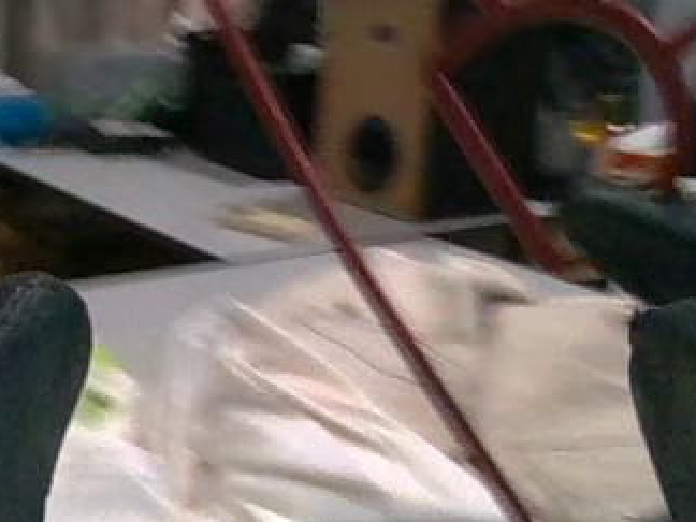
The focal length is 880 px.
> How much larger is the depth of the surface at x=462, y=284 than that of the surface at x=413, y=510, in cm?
22.9
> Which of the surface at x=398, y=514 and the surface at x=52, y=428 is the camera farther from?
surface at x=398, y=514
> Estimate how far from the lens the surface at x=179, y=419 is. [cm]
42.3
